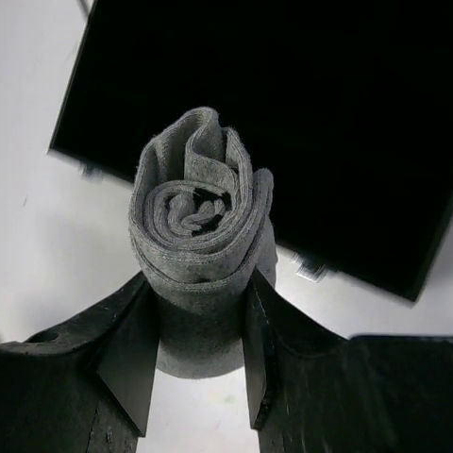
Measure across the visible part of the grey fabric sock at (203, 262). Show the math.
Actual size ≈ 9.6 cm
Endpoints: (196, 109), (209, 375)
Size in the image = √((209 - 196)² + (375 - 109)²) = 266 px
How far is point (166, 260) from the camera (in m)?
0.10
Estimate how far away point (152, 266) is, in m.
0.11
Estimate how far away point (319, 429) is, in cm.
4.9
